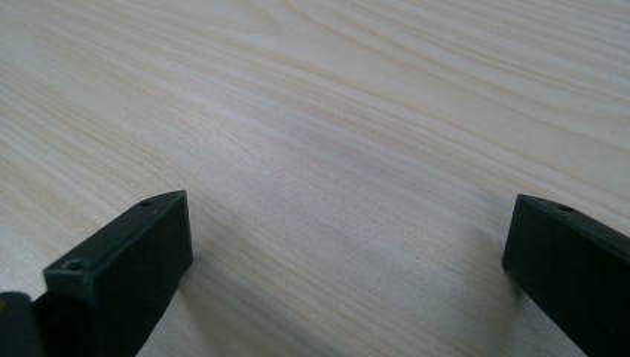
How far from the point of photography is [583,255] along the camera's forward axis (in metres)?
0.063

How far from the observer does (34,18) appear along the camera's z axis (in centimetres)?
14.7

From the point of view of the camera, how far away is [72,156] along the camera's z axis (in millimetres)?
114

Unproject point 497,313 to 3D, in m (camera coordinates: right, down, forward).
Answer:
(0.052, 0.038, 0.091)

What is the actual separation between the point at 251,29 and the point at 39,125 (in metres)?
0.092

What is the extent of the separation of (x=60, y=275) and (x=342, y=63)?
0.388 ft

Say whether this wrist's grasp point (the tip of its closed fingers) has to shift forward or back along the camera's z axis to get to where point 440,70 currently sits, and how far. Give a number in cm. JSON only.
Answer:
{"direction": "forward", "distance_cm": 2.1}

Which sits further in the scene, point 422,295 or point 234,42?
point 234,42

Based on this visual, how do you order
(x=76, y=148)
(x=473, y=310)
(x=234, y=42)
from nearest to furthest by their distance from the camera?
(x=473, y=310)
(x=76, y=148)
(x=234, y=42)

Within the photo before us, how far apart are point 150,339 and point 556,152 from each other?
0.474ft

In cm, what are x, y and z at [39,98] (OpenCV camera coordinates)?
(-10.8, -3.1, 12.5)

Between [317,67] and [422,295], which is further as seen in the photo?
[317,67]

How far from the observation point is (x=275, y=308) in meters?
0.091

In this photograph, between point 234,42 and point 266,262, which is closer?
point 266,262

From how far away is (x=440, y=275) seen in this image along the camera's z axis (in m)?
0.095

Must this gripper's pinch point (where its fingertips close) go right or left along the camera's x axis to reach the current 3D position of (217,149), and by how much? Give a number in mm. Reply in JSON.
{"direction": "left", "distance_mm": 43}

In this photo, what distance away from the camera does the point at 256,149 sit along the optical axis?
0.115m

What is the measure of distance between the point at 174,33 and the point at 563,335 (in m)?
0.177

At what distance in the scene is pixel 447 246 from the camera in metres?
0.099

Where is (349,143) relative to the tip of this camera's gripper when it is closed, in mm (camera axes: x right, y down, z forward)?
(4, -19, 4)

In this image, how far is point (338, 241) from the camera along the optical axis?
100 mm

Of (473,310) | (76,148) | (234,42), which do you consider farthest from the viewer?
(234,42)

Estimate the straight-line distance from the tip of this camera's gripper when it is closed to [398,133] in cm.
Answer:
3.3

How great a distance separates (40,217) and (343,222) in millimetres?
97

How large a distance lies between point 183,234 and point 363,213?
54 millimetres

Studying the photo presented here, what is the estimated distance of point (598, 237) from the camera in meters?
0.062

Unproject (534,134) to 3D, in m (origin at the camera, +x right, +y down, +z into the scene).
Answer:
(0.081, -0.016, 0.119)
